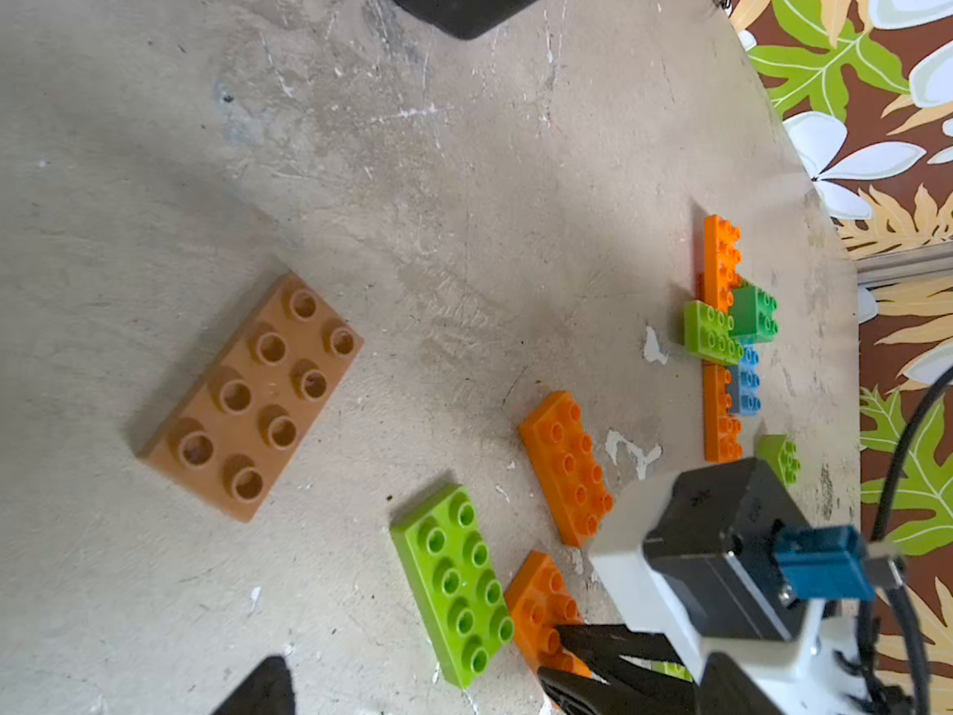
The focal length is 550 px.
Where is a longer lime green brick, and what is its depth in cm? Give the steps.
Location: (441, 545)
Endpoints: (426, 502), (486, 668)
Span in pixels = √((486 − 426)² + (668 − 502)²) = 177 px
Real span ≈ 6.5 cm
Distance from the camera = focal length × real span ÷ span in pixels = 550 × 6.5 ÷ 177 = 20.2 cm
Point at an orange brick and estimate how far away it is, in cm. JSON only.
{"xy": [555, 437], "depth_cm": 24.8}
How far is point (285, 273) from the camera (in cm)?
17.4
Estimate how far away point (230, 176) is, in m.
0.164
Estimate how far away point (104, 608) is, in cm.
13.5
